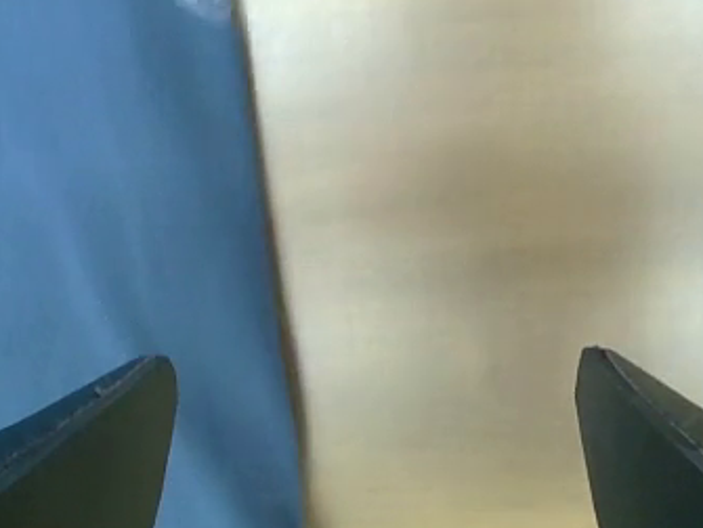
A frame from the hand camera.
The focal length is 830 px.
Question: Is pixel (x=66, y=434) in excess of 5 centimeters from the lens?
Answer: Yes.

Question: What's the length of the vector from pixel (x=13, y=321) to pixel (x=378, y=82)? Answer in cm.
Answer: 12.2

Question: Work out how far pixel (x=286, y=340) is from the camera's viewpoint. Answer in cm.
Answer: 22.9

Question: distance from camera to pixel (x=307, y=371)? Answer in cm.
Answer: 23.0

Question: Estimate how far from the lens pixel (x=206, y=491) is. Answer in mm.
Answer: 242

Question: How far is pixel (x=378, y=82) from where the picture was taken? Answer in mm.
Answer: 203

